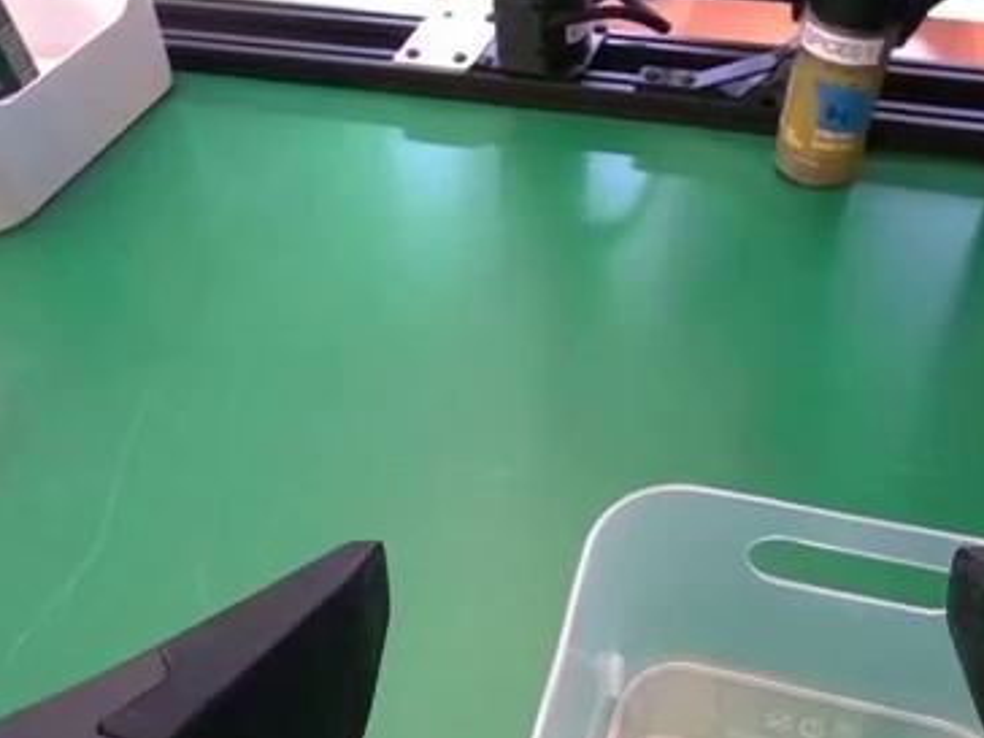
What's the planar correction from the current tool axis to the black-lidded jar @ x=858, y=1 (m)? You'd move 0.118m to the right and 0.103m up.
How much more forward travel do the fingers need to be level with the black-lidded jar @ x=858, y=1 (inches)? 13.1in or so.
